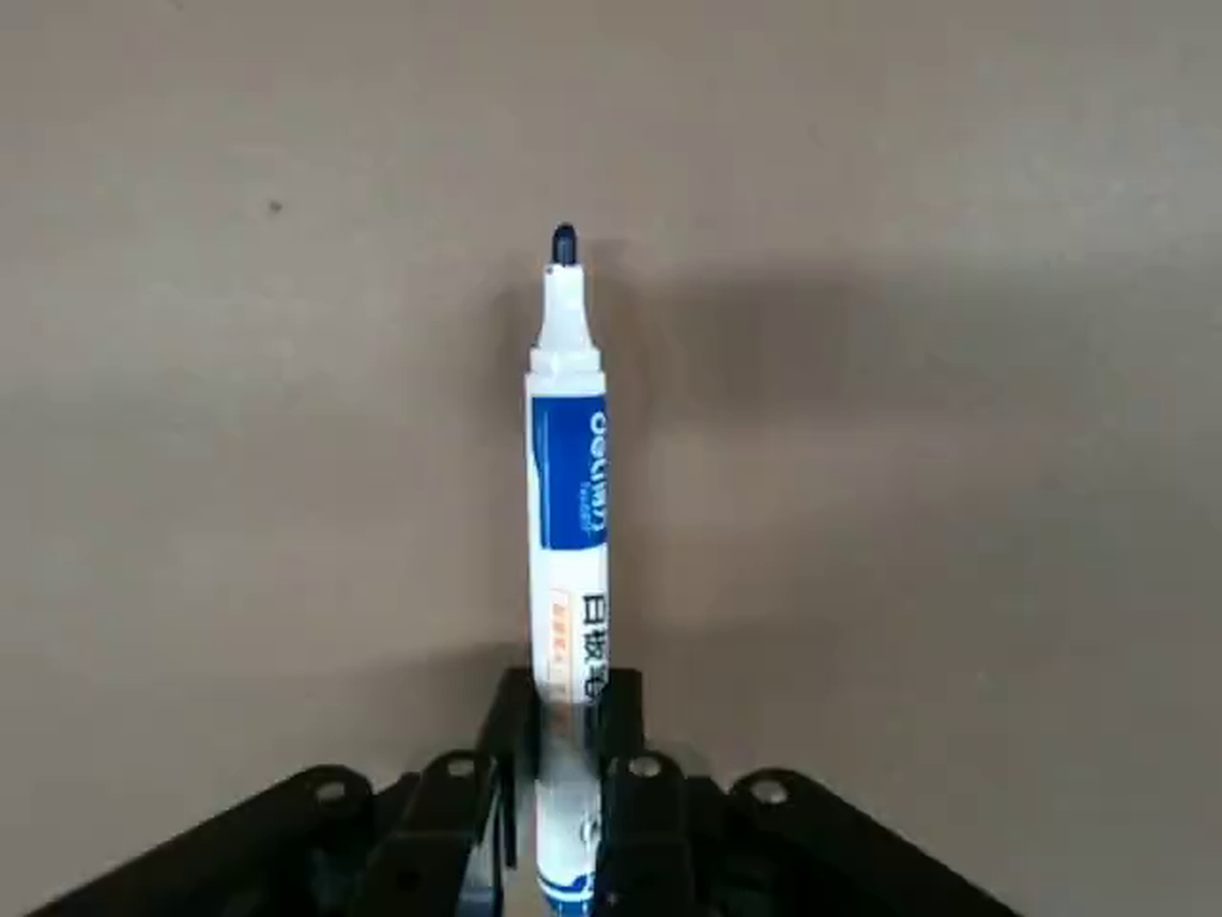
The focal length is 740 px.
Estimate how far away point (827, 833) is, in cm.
9.3
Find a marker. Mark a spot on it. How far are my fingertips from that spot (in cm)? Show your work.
Where the fingertips would meet: pixel (575, 709), depth ≈ 15.6 cm
Marker: pixel (566, 383), depth ≈ 12.9 cm
Ahead = object depth - fingertip depth = 12.9 - 15.6 = -2.7 cm
Right of the fingertips ≈ 0.0 cm
Down from the fingertips ≈ -6.6 cm
Total distance = √(ahead² + right² + down²) = √((-2.7)² + 0.0² + (-6.6)²) = 7.1 cm
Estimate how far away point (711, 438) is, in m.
0.158
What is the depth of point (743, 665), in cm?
16.7
